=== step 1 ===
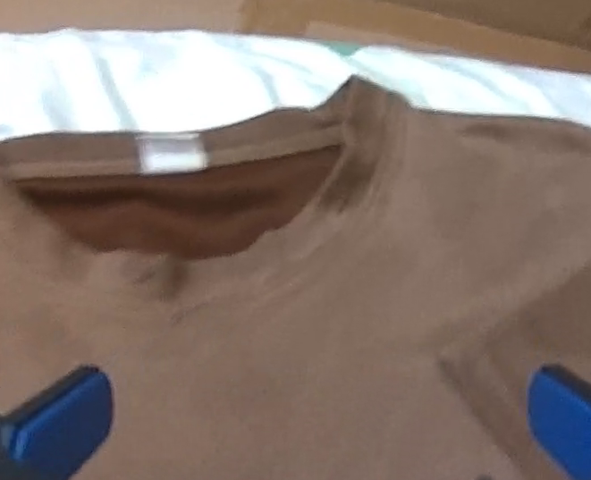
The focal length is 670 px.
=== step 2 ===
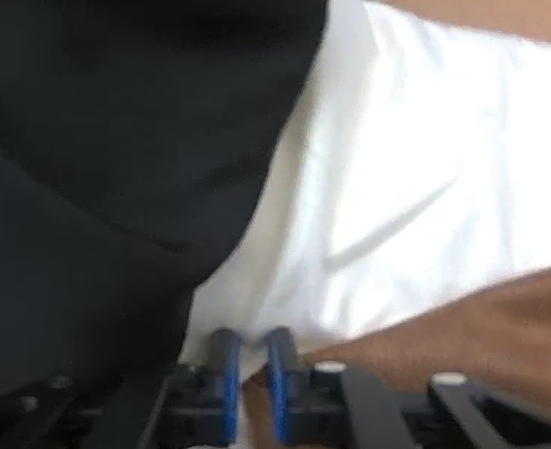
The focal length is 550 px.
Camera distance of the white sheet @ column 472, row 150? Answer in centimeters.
Around 17.6 cm.
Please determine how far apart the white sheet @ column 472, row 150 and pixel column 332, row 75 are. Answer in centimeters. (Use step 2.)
Approximately 5.7 cm.
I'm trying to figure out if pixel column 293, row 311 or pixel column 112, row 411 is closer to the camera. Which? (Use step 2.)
That's pixel column 112, row 411.
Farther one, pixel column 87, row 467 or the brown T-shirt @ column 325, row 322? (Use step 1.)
The brown T-shirt @ column 325, row 322, it's more distant.
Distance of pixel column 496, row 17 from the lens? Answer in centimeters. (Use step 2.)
25.7 cm from the camera.
